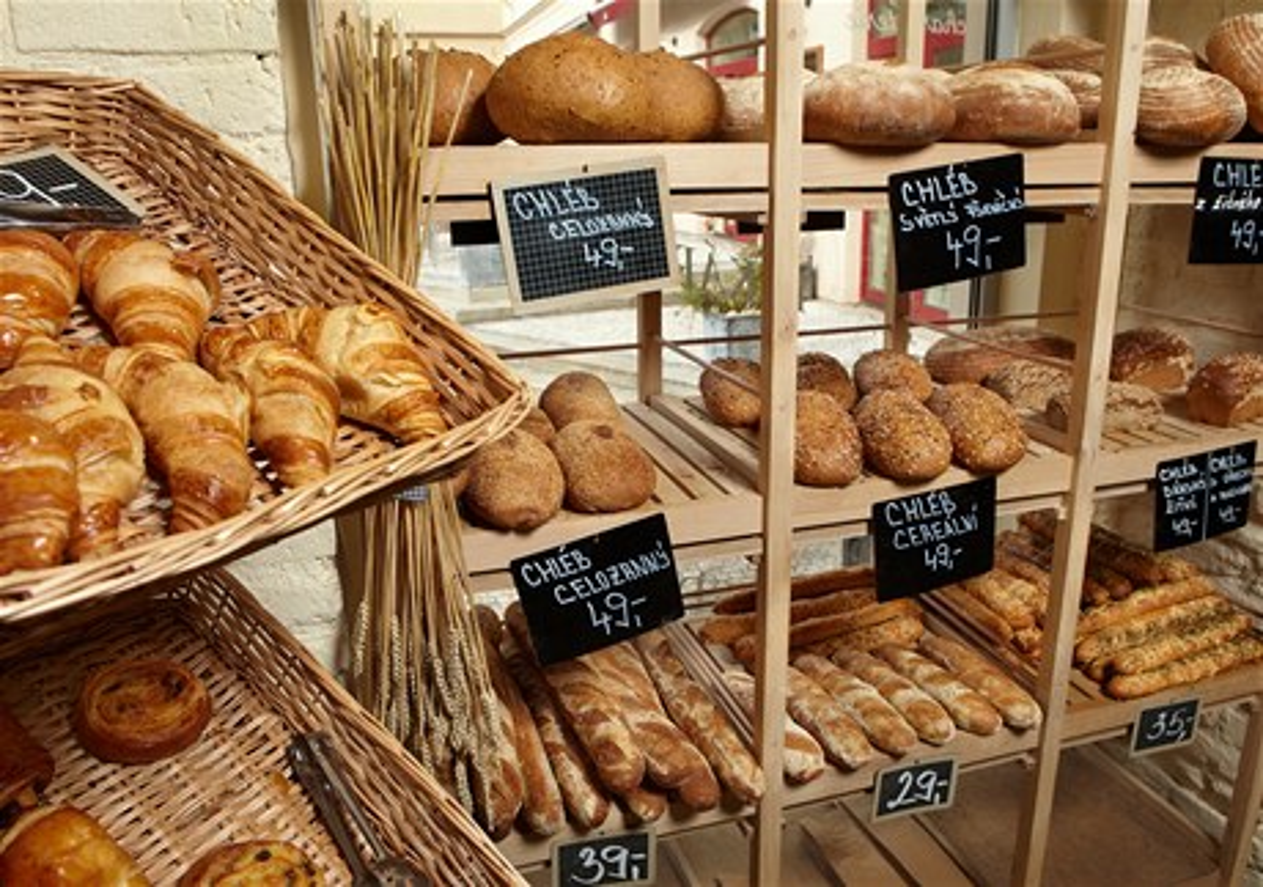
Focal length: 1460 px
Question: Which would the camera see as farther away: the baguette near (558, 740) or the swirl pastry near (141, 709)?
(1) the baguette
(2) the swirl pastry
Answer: (1) the baguette

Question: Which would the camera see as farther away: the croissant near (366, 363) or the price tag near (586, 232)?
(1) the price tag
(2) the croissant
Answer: (1) the price tag

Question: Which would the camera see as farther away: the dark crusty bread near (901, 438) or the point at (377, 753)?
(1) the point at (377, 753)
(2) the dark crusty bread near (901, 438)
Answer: (2) the dark crusty bread near (901, 438)

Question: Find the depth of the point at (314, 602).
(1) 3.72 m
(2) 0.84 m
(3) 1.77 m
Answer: (3) 1.77 m

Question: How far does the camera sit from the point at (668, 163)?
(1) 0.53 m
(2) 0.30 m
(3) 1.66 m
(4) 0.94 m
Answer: (3) 1.66 m

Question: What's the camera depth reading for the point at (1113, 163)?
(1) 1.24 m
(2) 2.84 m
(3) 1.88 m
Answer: (3) 1.88 m

